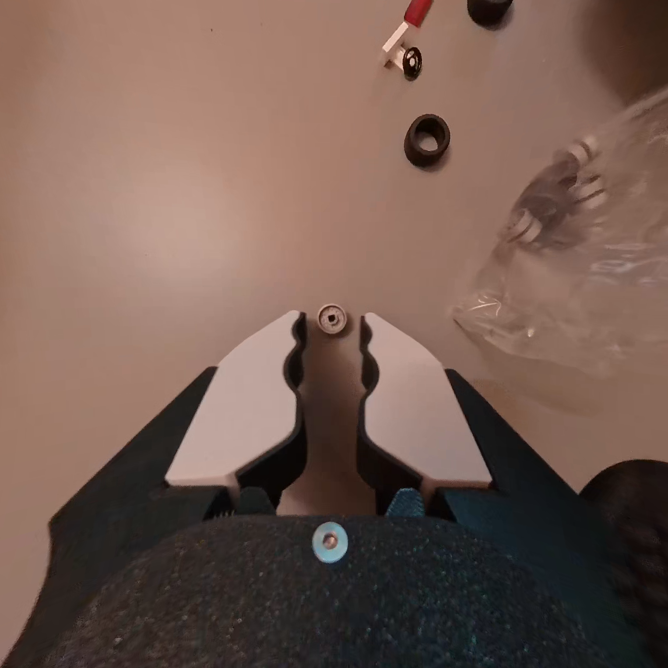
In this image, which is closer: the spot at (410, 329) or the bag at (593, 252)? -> the bag at (593, 252)
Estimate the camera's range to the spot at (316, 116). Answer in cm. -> about 15.0 cm
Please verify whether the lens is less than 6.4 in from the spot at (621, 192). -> yes
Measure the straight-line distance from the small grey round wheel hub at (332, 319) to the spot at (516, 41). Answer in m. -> about 0.170 m
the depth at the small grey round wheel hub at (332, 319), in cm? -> about 14.9 cm
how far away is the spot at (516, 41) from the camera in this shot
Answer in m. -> about 0.153 m
